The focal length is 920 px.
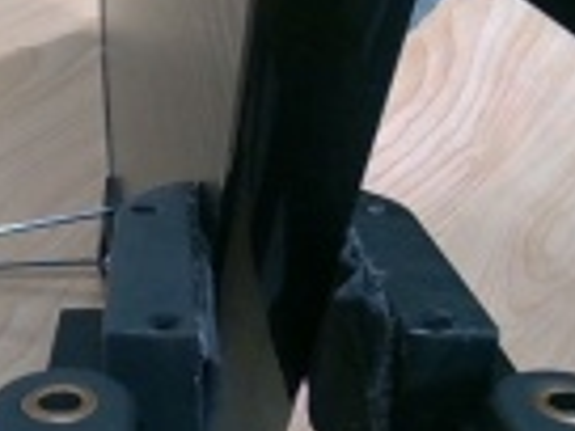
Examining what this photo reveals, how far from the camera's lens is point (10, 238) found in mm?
306

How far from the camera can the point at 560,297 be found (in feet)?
1.436

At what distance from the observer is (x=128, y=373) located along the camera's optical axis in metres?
0.075

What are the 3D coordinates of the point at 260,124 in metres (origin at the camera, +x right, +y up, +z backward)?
(-0.003, 0.007, -0.077)

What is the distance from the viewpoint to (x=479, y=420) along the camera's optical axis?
78 millimetres

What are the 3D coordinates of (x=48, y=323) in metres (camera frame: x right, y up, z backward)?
(-0.078, -0.035, -0.290)

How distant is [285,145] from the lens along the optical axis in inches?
3.04

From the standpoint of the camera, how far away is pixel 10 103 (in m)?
0.352

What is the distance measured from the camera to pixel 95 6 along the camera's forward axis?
1.388ft

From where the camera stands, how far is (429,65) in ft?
1.752

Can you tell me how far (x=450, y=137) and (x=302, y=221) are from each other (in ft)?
1.370

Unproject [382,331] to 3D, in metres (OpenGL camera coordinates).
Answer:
(0.008, -0.010, -0.082)

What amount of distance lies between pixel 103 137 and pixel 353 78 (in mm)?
304

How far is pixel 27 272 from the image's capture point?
30.1 cm
